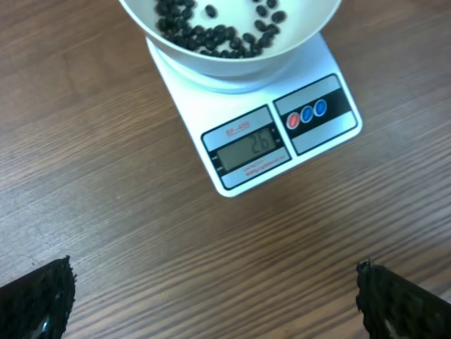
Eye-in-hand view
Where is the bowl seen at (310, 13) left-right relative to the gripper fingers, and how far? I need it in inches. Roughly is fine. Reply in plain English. Probably 3 inches right.
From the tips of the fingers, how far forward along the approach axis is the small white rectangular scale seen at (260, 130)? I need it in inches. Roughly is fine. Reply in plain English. Roughly 8 inches.
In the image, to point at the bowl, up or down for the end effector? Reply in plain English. Shift up.
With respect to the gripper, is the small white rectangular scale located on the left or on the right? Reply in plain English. Going by the photo, right.
